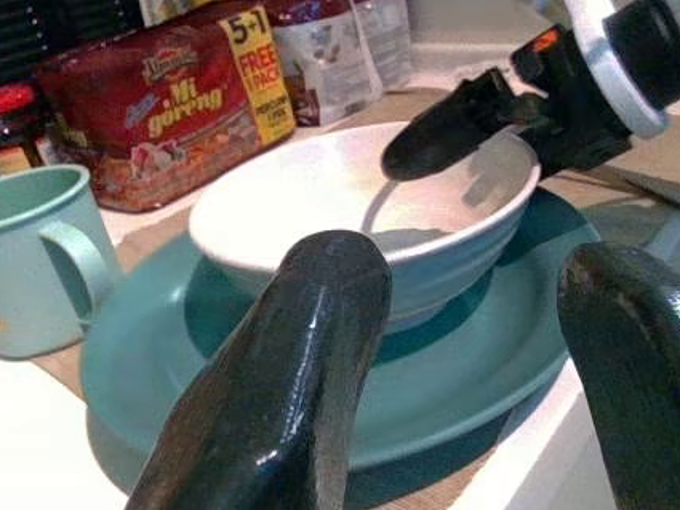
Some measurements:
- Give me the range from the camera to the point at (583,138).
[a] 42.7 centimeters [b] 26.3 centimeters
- b
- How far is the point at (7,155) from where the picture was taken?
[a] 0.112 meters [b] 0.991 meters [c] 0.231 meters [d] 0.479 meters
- d
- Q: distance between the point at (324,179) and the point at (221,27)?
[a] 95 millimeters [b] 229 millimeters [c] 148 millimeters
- b
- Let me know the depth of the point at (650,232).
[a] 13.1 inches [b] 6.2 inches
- a
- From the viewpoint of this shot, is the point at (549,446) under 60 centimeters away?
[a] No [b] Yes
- b
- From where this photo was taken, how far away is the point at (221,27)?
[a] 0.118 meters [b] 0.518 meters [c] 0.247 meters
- b
